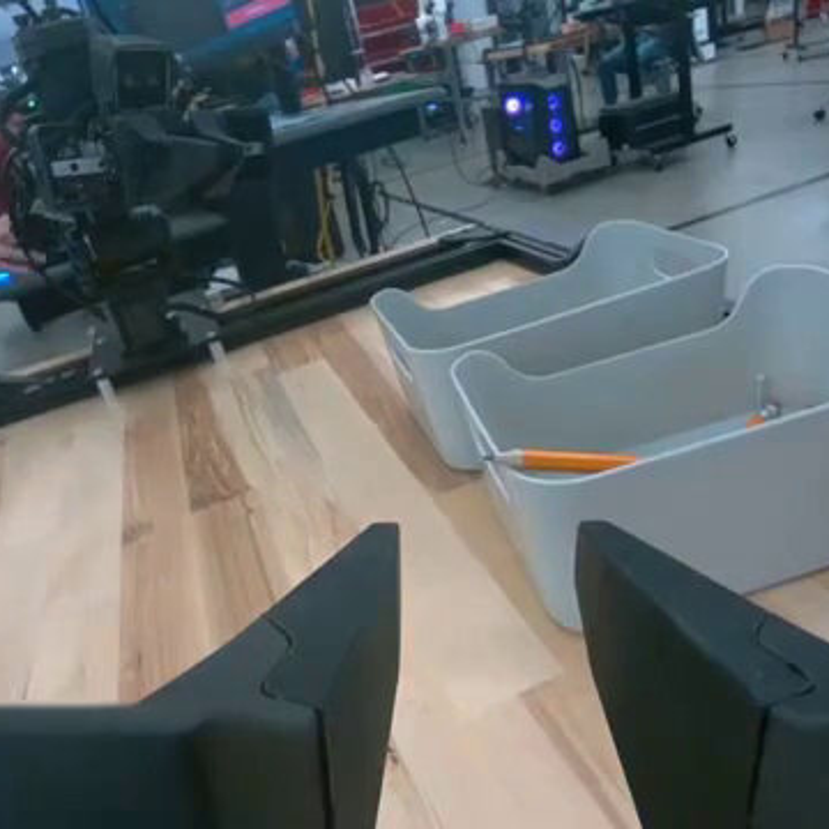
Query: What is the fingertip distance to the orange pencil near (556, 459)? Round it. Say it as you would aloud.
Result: Seventeen centimetres.
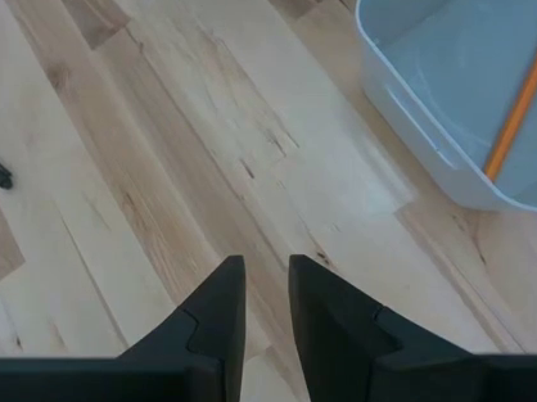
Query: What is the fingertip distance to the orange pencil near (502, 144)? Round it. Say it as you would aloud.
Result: Twenty-two centimetres.
